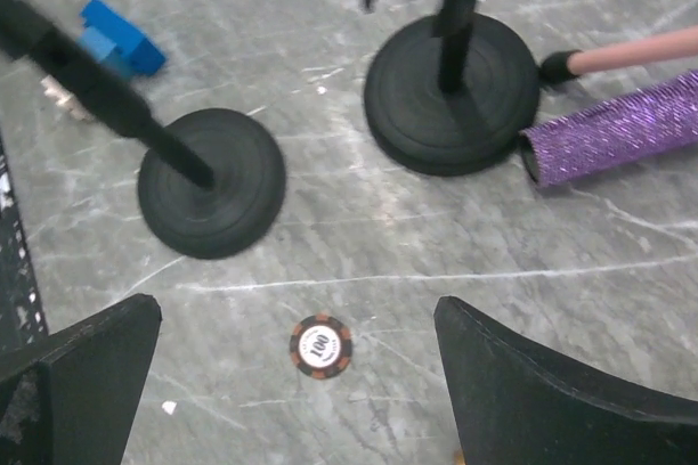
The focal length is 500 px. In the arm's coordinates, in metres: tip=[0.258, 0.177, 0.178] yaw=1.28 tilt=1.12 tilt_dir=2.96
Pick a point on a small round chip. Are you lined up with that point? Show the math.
Small round chip: pixel (322, 348)
Where the gripper would land if it went straight down: (362, 335)
Offset right in the picture ≈ -0.025 m
Offset up in the picture ≈ -0.007 m
Picture right, in the arm's axes = (cos(yaw), sin(yaw)) = (cos(1.28), sin(1.28)) = (0.287, 0.958)
Picture up, in the arm's axes = (-sin(yaw), cos(yaw)) = (-0.958, 0.287)
Move = offset right * picture right + offset up * picture up = -0.025 * (0.287, 0.958) + (-0.007) * (-0.958, 0.287) = (0.000, -0.026) m
New position = tip + move = (0.258, 0.177) + (0.000, -0.026) = (0.258, 0.151) m
Distance to move = sqrt(0.000^2 + (-0.026)^2) = 0.026 m
Lined up (within 0.02 m)? 0.026 >= 0.02, so no
